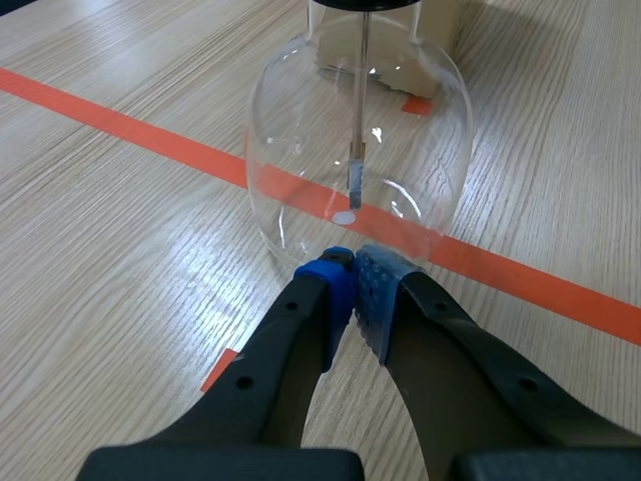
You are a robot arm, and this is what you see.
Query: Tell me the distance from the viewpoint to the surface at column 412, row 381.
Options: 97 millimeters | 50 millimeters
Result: 97 millimeters
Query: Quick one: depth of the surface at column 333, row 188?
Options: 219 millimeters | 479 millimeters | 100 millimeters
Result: 219 millimeters
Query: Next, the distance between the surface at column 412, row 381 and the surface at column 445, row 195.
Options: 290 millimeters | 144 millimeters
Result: 144 millimeters
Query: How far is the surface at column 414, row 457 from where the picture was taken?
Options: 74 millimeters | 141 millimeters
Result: 141 millimeters
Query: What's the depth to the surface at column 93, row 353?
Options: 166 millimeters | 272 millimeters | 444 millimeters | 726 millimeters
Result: 166 millimeters
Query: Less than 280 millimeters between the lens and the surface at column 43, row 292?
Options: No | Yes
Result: Yes
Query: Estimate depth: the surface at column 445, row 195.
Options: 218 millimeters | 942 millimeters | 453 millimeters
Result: 218 millimeters
